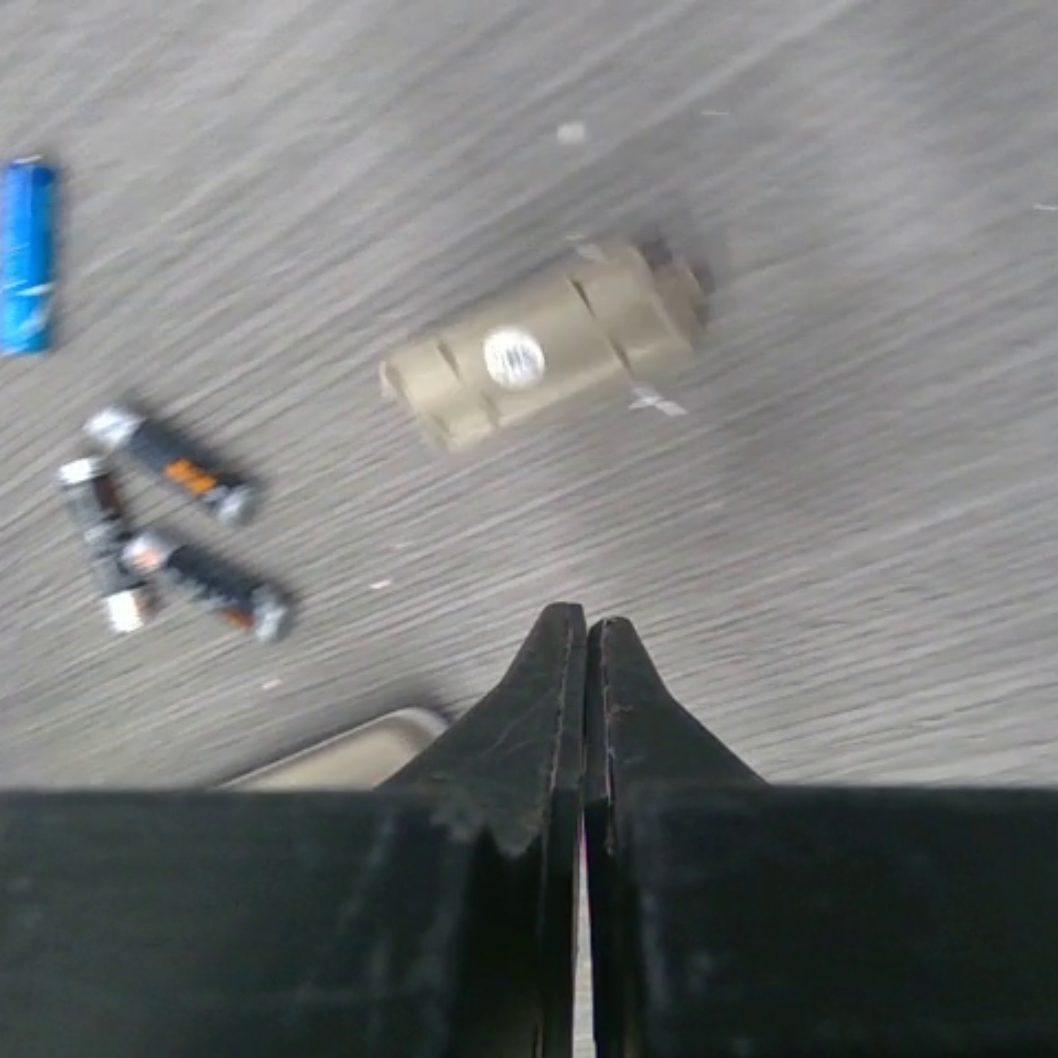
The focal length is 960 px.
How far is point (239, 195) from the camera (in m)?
0.198
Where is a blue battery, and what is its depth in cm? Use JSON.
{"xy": [27, 177], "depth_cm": 20.4}
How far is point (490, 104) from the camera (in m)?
0.175
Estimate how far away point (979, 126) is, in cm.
15.1
